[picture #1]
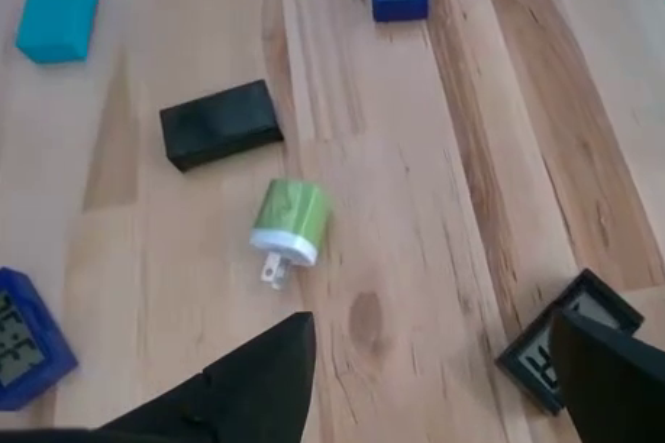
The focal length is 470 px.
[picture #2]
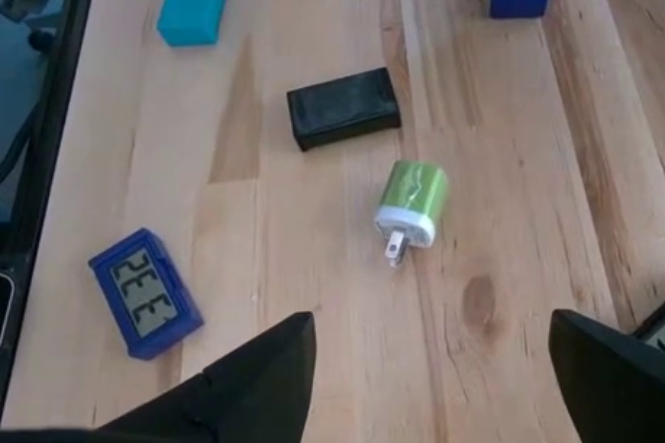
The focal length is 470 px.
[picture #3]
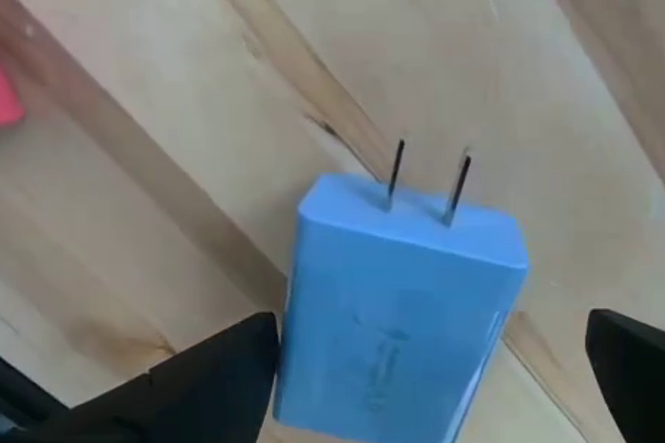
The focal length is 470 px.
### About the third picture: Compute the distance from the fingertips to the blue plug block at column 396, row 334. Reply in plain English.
Straight-line range from the fingertips to the blue plug block at column 396, row 334: 2cm.

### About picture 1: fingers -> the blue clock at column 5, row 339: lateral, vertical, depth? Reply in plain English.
Relative to the gripper's fingertips, the blue clock at column 5, row 339 is positioned 20cm left, 6cm down and 10cm forward.

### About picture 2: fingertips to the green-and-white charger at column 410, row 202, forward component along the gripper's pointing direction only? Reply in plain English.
The green-and-white charger at column 410, row 202 lies ahead of the gripper tips, along the gripper axis, by 13cm.

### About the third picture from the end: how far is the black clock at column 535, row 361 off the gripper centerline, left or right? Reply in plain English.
The off-center distance of the black clock at column 535, row 361 from the gripper centerline is 5cm right.

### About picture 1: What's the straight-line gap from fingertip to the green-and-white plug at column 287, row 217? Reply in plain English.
Distance from the claw tips to the green-and-white plug at column 287, row 217 is estimated at 13cm.

